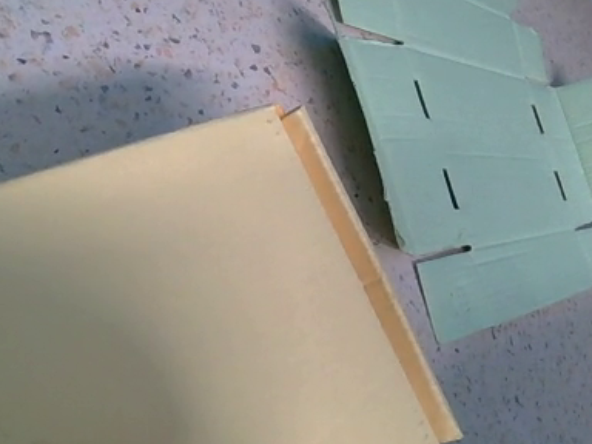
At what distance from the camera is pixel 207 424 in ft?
0.355

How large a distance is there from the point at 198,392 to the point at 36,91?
0.305 ft

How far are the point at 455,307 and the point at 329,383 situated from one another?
0.141 meters

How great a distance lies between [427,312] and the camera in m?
0.248

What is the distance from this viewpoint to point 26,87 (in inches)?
5.98

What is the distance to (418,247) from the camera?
0.255 m

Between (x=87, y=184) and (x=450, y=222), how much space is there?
7.94 inches

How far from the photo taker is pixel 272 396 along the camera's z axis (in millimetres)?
122

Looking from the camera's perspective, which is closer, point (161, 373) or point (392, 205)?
point (161, 373)

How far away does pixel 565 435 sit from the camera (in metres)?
0.299

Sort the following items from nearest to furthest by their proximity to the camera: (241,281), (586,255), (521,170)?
(241,281) → (521,170) → (586,255)

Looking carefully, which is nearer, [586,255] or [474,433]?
[474,433]

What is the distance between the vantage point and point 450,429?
0.154 m

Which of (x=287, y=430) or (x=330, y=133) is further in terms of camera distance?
(x=330, y=133)

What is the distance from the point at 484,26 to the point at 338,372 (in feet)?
0.998

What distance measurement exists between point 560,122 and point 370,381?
0.345 metres

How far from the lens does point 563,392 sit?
31.3 cm

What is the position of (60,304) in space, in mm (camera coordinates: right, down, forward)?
(-39, 14, 97)

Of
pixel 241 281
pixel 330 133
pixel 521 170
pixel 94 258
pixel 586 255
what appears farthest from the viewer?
pixel 586 255

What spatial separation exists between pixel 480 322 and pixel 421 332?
0.046 metres

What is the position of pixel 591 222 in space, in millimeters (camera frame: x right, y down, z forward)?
(198, 2, 421)

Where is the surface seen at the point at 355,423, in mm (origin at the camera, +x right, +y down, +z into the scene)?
(14, 46, 136)

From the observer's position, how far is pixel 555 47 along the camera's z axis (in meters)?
0.483
